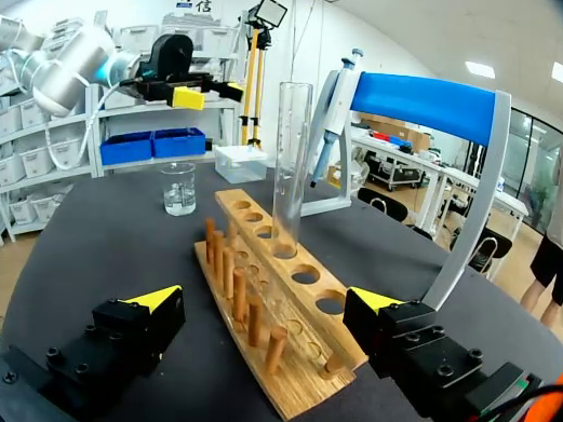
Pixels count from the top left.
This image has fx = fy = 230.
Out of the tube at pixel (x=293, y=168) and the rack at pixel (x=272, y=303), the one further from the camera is the rack.
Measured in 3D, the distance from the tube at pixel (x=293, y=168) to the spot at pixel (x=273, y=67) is 259 centimeters.
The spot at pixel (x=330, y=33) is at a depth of 233 centimeters.
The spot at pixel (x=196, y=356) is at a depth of 16 centimeters.
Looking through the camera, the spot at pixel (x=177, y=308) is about 8 centimeters away.
